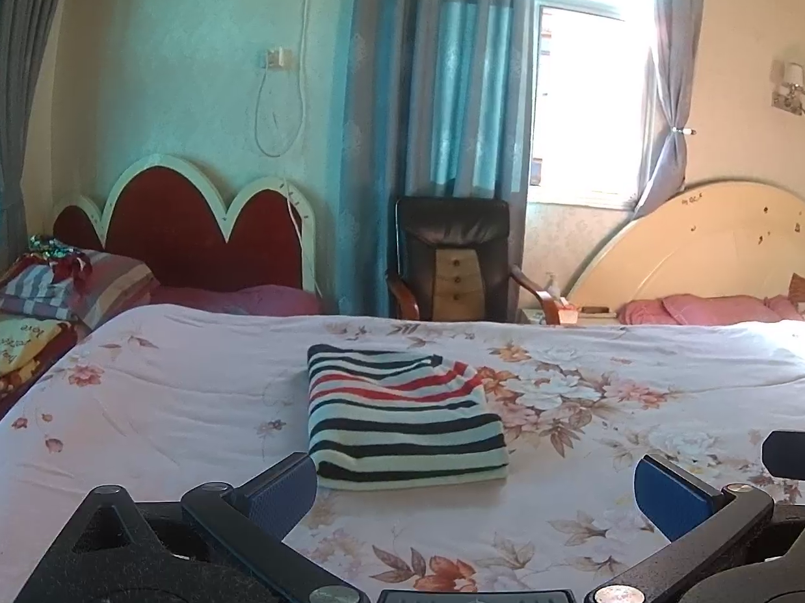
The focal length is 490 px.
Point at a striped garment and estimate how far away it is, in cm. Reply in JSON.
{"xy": [402, 414], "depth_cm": 59.2}
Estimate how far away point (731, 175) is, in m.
2.150
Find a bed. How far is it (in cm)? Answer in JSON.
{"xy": [153, 384], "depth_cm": 66.0}
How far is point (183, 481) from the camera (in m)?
0.482
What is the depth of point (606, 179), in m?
2.162
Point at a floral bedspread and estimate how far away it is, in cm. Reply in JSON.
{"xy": [608, 405], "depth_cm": 73.3}
